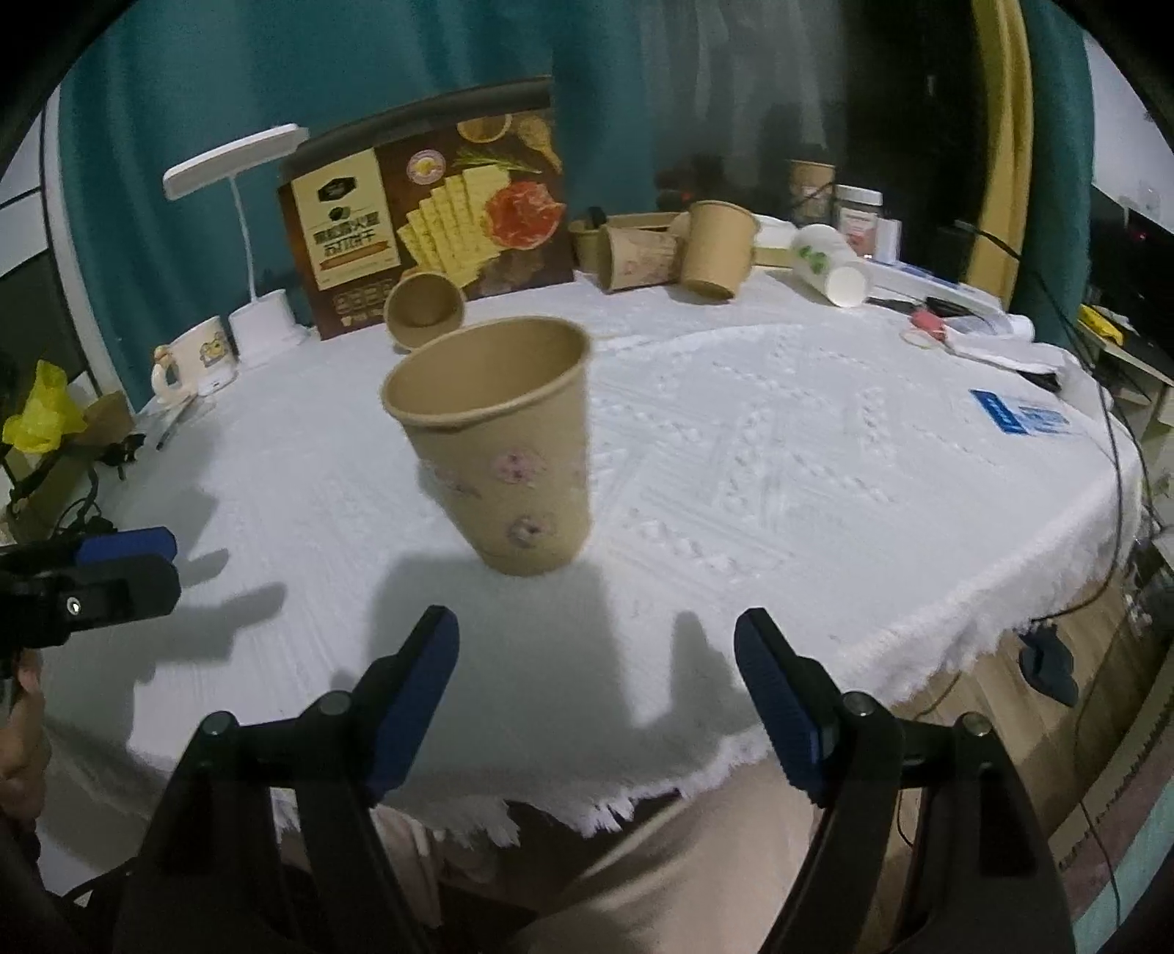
Grasp planning: width of the brown paper cup in mm? Roughly is fine.
59
Tell me how long the brown paper cup is, end to end. In mm, please. Roughly is fine.
99
Of the brown paper cup and the cracker box, which has the smaller depth?
brown paper cup
Give me the range from the camera to the white tablecloth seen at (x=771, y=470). In mm, please. Roughly is fine.
212
